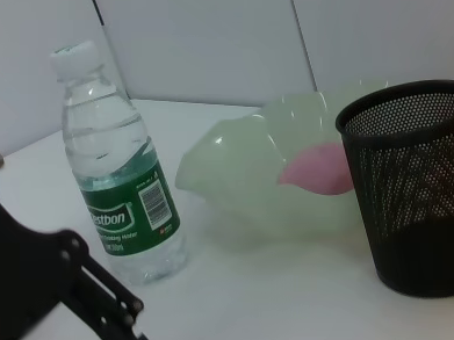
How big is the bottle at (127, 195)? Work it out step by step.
Actual size ≈ 17.6 cm
Edges: (70, 46), (159, 277)
Size in the image = √((159 - 70)² + (277 - 46)²) = 248 px
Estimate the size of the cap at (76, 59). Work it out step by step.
Actual size ≈ 3.2 cm
Edges: (52, 68), (97, 53)
Size in the image = √((97 - 52)² + (68 - 53)²) = 47 px
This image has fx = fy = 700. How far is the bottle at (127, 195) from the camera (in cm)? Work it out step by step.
Distance from the camera = focal length · actual size / size in the image = 700 · 17.6 / 248 = 49.7 cm
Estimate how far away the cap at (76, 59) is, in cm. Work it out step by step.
Distance from the camera = focal length · actual size / size in the image = 700 · 3.2 / 47 = 47.7 cm
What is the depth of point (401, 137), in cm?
37.1
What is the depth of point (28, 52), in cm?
98.1
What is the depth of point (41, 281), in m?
0.297
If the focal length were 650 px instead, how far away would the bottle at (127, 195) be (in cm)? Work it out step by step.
Distance from the camera = focal length · actual size / size in the image = 650 · 17.6 / 248 = 46.1 cm
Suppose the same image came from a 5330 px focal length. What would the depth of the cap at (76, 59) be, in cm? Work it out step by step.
Distance from the camera = focal length · actual size / size in the image = 5330 · 3.2 / 47 = 362.9 cm
